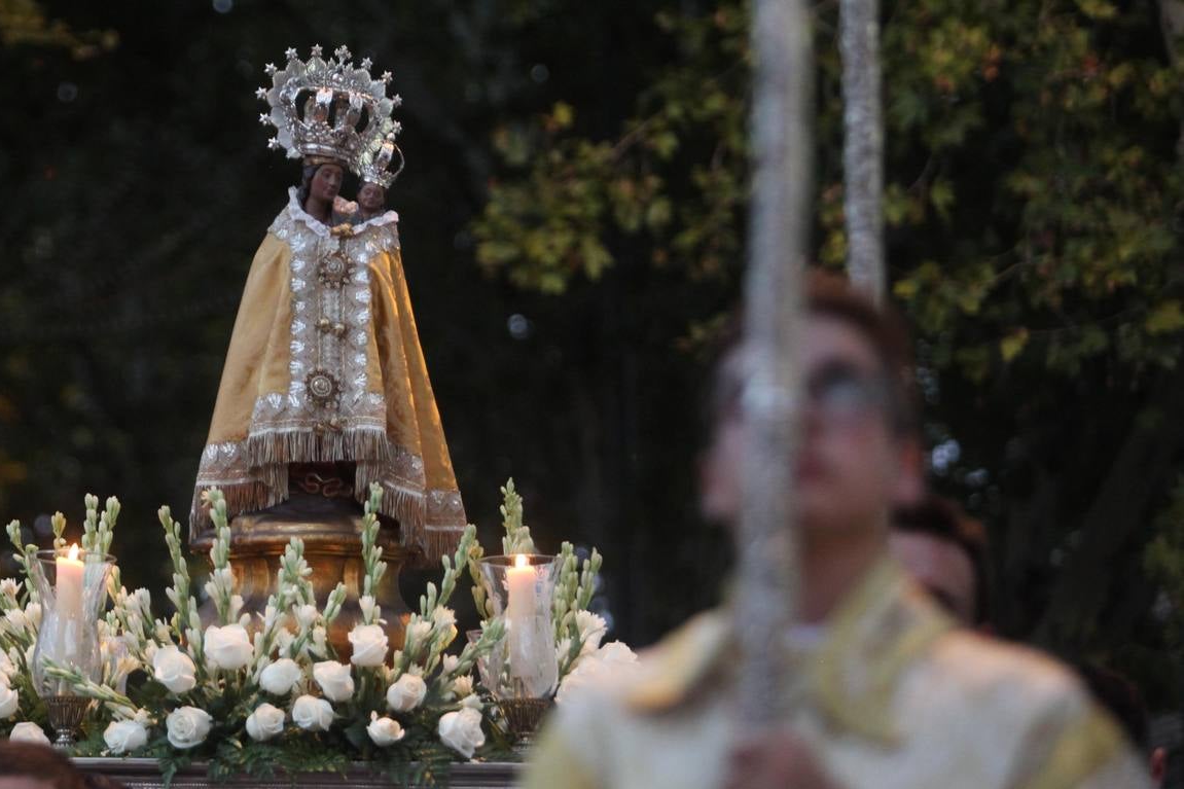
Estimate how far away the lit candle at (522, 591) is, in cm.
1351.6
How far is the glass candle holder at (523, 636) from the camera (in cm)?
1346.9
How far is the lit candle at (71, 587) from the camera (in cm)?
1354.7
